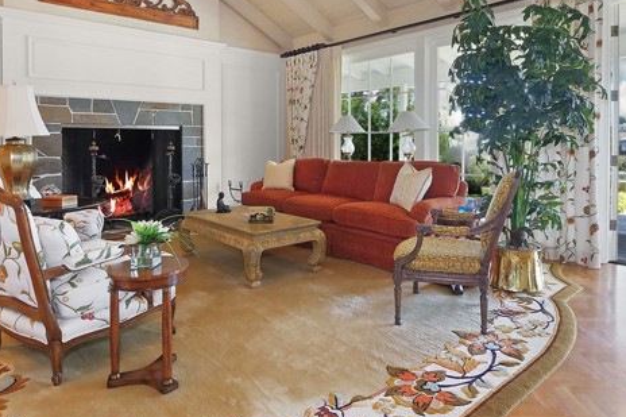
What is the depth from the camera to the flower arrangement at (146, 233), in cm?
210.5
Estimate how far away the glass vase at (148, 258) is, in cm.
214.1
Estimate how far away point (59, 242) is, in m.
2.137
